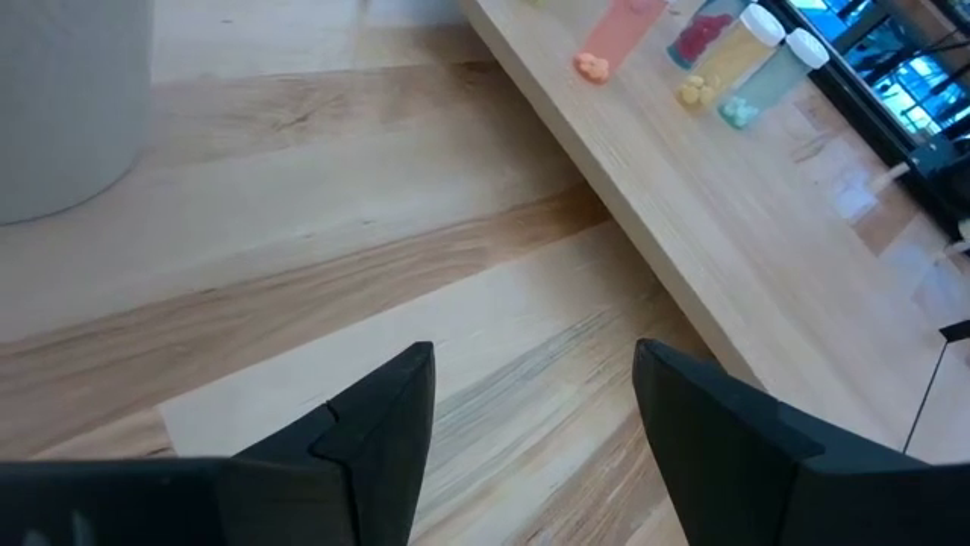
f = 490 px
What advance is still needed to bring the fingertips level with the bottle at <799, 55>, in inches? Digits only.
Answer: 8.6
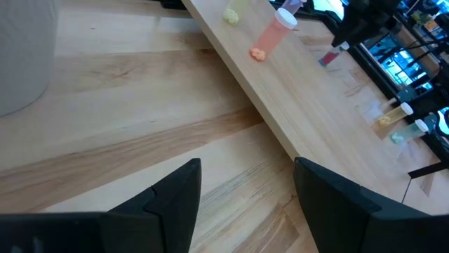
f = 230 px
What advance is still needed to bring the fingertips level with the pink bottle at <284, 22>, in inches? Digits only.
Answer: 7.0
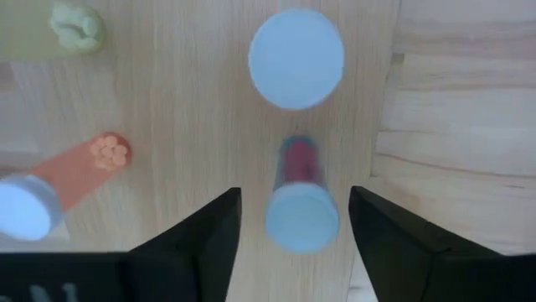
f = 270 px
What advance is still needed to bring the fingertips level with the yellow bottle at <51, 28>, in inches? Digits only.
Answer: 1.8
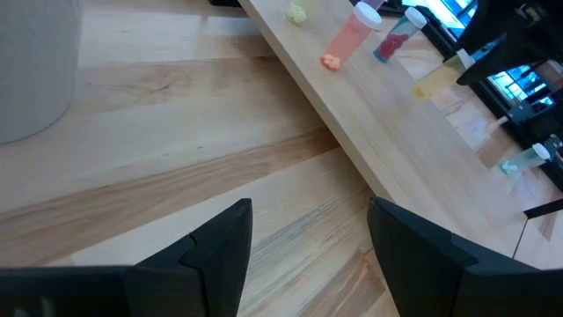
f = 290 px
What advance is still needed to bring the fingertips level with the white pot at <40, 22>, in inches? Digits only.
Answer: 1.8
